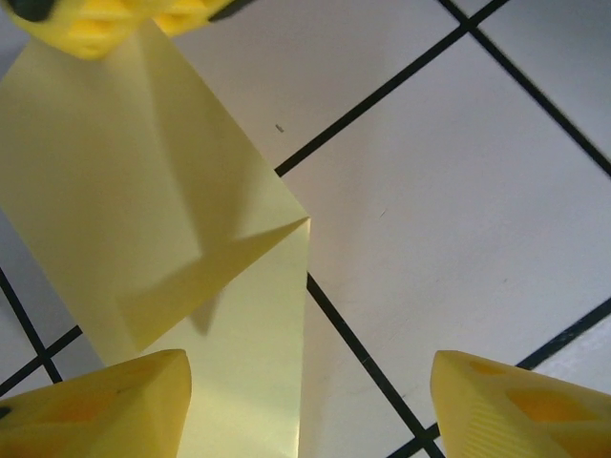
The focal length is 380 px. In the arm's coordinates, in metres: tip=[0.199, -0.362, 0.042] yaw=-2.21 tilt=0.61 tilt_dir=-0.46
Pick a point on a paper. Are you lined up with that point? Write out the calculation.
Paper: at (144, 200)
Where the gripper would land, going straight down: (320, 346)
Error right in the image ≈ -0.044 m
Error up in the image ≈ 0.043 m
Image right, in the arm's axes = (cos(yaw), sin(yaw)) = (cos(-2.21), sin(-2.21)) = (-0.597, -0.803)
Image up, in the arm's axes = (-sin(yaw), cos(yaw)) = (0.803, -0.597)
Move = error right × image right + error up × image up = -0.044 × (-0.597, -0.803) + 0.043 × (0.803, -0.597) = (0.061, 0.010) m
Goal = tip + move = (0.199, -0.362) + (0.061, 0.010) = (0.260, -0.352) m
Distance to move = √(0.061² + 0.010²) = 0.062 m
Lined up (within 0.02 m)? 0.062 ≥ 0.02, so no
